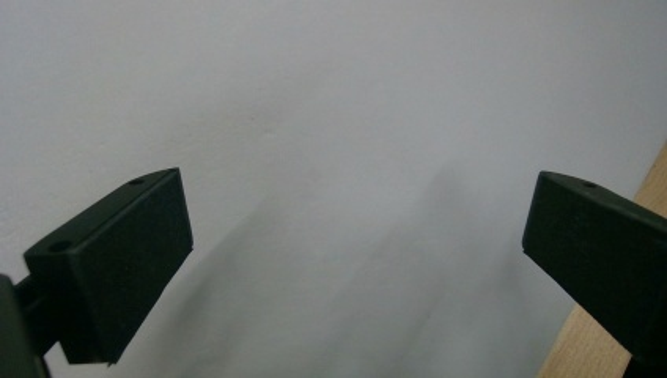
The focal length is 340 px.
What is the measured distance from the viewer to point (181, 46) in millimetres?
151

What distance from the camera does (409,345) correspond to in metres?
0.11

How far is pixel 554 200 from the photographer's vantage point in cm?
7.9

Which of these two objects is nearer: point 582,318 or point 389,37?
point 582,318

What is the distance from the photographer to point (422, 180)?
133 millimetres

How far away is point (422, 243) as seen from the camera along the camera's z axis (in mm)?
124

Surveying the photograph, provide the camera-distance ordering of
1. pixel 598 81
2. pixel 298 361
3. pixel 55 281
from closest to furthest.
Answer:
pixel 55 281 → pixel 298 361 → pixel 598 81

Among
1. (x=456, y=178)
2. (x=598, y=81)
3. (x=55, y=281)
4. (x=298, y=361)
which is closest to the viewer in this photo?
(x=55, y=281)

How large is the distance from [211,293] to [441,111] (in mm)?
114

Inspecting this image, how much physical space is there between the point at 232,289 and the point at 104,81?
10.4 cm

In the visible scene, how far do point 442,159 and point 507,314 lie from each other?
0.06 m

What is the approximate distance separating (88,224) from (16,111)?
11.4cm

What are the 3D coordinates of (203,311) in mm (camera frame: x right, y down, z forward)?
(-42, 40, 111)

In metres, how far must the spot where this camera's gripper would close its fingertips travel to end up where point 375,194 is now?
0.02

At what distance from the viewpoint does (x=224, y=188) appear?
0.417 feet

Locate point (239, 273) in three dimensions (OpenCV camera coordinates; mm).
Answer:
(-32, 29, 116)

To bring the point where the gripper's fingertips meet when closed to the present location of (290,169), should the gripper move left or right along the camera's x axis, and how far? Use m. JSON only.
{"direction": "left", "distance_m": 0.027}

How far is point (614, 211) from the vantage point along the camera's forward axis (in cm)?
6.5

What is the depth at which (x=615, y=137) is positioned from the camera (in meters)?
0.15

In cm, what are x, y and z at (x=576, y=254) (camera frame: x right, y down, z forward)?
(5.3, 1.4, 7.4)

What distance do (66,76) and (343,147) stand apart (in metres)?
0.12

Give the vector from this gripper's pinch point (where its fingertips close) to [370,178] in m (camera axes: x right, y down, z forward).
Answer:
(0.004, -0.006, 0.020)

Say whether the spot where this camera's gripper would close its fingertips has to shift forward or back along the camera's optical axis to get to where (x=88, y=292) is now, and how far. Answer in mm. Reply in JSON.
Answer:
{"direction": "back", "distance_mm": 54}

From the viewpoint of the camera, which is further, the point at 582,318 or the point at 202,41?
the point at 202,41

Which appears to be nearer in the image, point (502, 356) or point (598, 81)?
point (502, 356)

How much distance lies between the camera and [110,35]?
5.96 inches

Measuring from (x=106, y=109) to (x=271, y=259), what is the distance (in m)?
0.09
